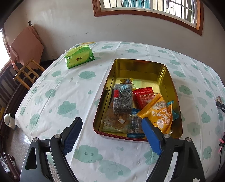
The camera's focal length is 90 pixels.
Tell me the distance between the camera and the gold-lined tin at (x=138, y=66). It's roughly 274 mm from the lens.
Range to the surface at (x=108, y=112)? 173 mm, roughly.
depth from camera for the surface at (x=69, y=105) I'd estimate 235 mm.
Which lies at a shorter distance from the camera: the surface at (x=159, y=132) or the surface at (x=82, y=157)? That would be the surface at (x=159, y=132).
